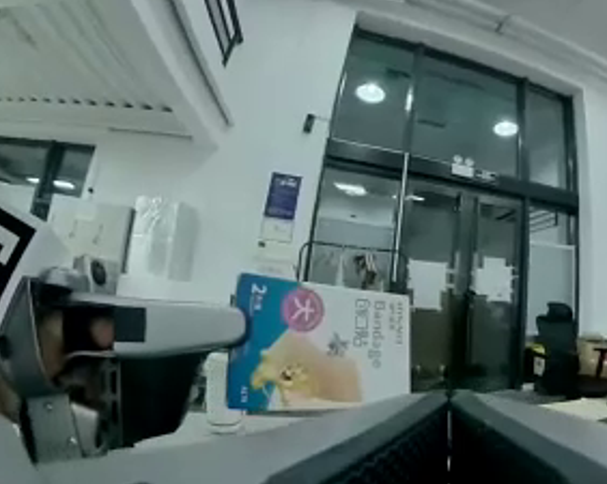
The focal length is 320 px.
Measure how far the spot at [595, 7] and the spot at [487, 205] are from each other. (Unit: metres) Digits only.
3.54
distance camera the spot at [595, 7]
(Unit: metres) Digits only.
2.73
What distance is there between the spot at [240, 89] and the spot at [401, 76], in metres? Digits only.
1.90
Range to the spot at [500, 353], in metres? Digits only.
3.08
